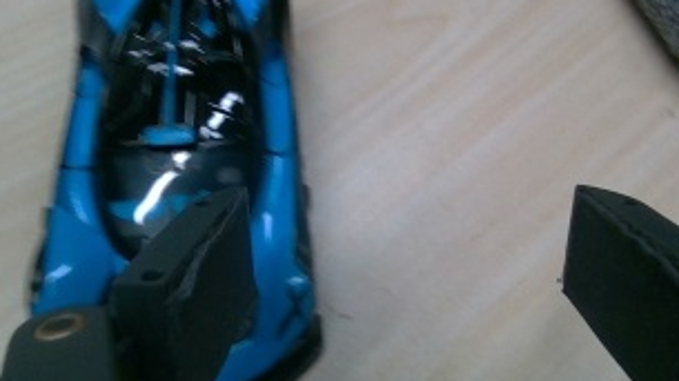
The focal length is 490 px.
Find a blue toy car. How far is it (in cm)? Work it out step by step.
Position in the image: (183, 123)
Edge pixels: (58, 168), (299, 168)
Size in pixels = 299 − 58 = 241 px
Actual size ≈ 6.2 cm
Distance from the camera = focal length × actual size ÷ size in pixels = 490 × 6.2 ÷ 241 = 12.6 cm
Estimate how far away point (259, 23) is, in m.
0.15
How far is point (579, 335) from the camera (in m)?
0.14
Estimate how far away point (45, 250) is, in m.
0.12
